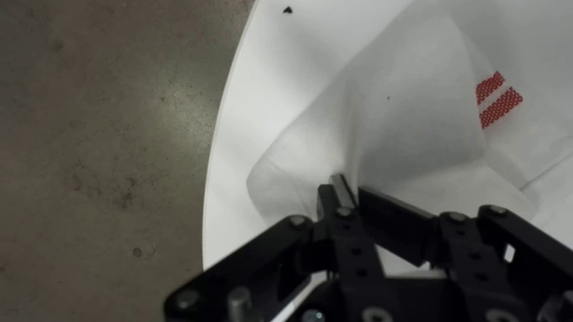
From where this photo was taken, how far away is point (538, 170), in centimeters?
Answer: 19.9
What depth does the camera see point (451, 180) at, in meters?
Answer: 0.177
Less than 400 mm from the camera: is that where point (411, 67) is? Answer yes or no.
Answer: yes
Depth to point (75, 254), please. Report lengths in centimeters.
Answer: 115.2
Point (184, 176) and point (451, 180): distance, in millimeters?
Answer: 951
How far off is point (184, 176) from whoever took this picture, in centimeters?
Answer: 103.4
